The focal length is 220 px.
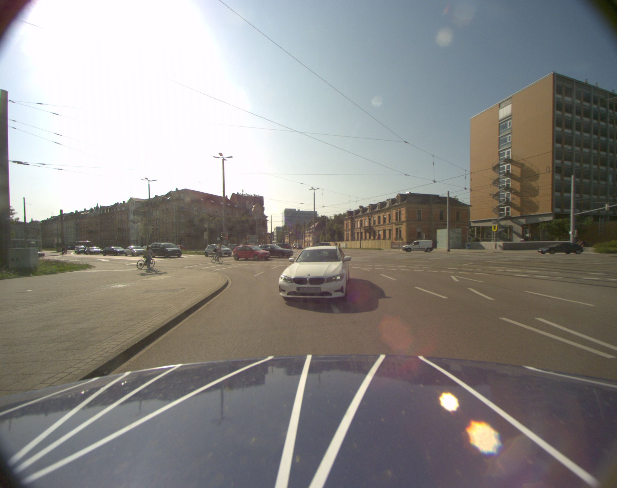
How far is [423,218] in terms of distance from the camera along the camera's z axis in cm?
5330

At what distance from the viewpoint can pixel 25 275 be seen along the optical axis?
36.8 ft

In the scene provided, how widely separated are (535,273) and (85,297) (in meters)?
19.3

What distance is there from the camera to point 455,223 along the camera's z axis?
56.1m

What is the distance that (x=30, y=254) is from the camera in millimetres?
11974

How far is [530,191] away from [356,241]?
42.3 meters

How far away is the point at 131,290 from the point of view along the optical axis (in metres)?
8.30

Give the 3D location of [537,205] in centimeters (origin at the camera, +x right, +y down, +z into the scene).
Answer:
(5274, -959, 5022)

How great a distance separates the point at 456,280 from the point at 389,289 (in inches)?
157

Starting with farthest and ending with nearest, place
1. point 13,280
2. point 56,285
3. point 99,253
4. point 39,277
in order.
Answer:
point 99,253 → point 39,277 → point 13,280 → point 56,285

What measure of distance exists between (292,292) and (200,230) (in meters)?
66.6

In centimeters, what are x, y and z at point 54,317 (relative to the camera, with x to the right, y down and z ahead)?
(-610, 171, 519)

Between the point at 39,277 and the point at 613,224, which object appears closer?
the point at 39,277

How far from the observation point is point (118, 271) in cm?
1435

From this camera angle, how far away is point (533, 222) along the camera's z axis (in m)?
56.2

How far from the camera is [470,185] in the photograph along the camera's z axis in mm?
64761

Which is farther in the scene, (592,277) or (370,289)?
(592,277)

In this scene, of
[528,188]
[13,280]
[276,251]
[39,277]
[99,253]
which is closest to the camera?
[13,280]

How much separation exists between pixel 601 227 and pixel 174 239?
342 feet

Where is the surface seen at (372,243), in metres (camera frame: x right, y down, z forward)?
(16.59, -0.83, 57.37)

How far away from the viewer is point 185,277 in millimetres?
11572

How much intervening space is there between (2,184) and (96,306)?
13436mm

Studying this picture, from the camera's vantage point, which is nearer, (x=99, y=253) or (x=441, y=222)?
(x=99, y=253)
